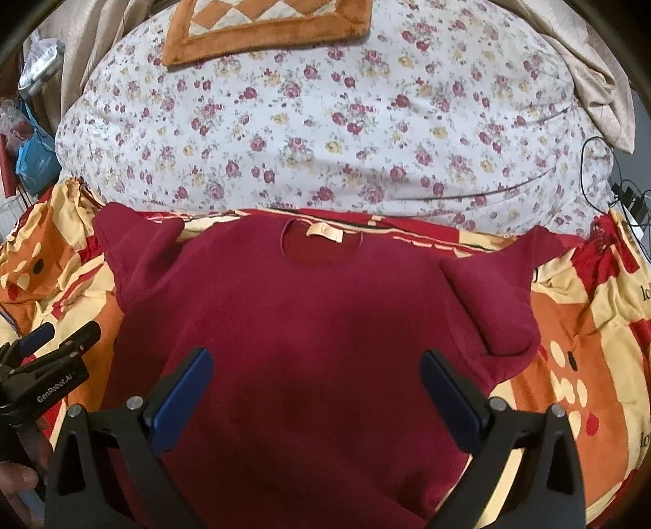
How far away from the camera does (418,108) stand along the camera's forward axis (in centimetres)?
31.5

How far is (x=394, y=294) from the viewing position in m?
0.252

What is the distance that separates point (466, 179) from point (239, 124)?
15.14 inches

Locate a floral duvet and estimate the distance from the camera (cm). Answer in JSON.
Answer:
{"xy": [325, 121], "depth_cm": 33.7}

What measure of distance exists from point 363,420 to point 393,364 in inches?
2.20

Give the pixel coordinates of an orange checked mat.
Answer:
(265,24)

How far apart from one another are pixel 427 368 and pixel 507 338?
143mm

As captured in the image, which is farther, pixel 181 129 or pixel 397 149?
pixel 181 129

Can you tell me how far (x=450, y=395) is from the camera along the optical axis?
7.7 cm

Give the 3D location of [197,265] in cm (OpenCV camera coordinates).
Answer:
(-14.1, -1.4, 27.9)

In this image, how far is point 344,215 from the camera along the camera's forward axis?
37.0cm

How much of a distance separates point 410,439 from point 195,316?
0.725 ft

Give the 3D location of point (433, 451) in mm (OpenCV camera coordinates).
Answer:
(90, 131, 139)

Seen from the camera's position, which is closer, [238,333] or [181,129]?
[238,333]

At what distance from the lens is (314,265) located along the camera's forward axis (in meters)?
0.290

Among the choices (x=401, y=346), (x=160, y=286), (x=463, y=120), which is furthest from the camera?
(x=463, y=120)

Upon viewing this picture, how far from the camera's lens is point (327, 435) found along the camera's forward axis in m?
0.156

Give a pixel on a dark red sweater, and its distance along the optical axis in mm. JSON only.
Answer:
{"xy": [317, 325], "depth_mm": 227}

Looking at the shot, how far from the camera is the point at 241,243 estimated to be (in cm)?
30.9

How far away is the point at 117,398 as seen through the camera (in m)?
0.162
